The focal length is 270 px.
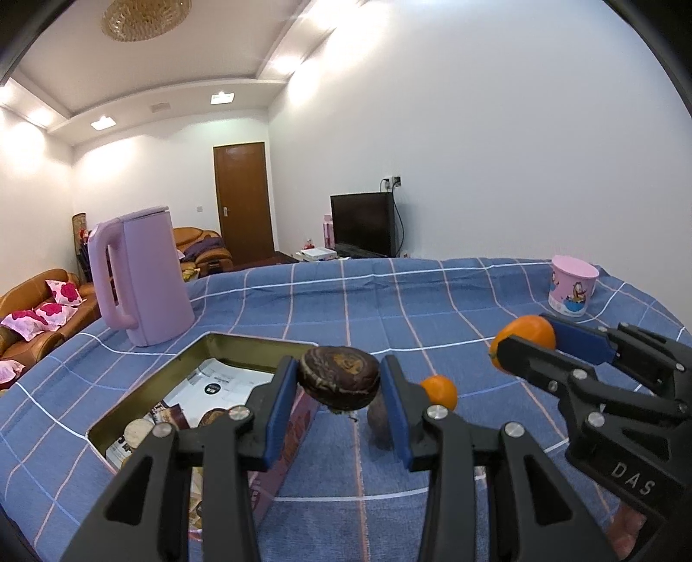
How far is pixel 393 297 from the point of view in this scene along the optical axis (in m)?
0.430

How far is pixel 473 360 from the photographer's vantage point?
0.898 ft

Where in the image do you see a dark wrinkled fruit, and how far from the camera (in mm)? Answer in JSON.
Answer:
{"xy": [338, 383], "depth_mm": 107}

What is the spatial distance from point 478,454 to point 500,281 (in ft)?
1.474

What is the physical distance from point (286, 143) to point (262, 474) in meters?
3.857

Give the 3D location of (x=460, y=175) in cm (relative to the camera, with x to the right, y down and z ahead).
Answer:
(65.0, -64.3, 120.1)

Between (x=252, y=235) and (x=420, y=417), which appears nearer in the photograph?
(x=420, y=417)

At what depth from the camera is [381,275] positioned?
0.450 metres

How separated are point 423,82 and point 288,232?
3.020 metres

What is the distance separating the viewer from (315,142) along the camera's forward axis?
2519 mm

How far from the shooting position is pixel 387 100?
1.458 metres

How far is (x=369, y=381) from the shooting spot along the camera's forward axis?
11.4cm

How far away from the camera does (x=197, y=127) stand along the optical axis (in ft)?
10.565

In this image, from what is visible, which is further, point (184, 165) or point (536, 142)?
point (184, 165)

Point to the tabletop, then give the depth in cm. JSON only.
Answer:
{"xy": [433, 303], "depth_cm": 41.7}

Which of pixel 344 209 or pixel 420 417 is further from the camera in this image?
pixel 344 209

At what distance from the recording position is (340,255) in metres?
2.226

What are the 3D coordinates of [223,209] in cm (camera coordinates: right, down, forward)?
(-187.5, -140.9, 387.6)

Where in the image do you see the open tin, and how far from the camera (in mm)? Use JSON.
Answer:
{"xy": [152, 385], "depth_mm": 201}

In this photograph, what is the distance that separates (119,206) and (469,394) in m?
4.696
